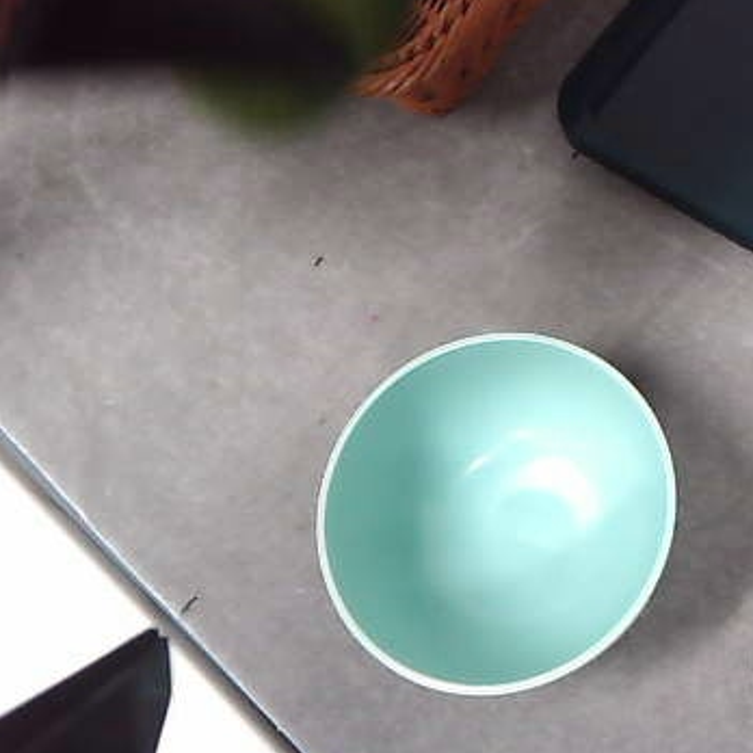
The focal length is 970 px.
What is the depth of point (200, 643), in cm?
39.2
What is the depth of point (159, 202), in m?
0.478
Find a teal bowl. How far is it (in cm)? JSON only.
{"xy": [498, 503], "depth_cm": 36.6}
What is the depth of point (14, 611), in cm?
42.2
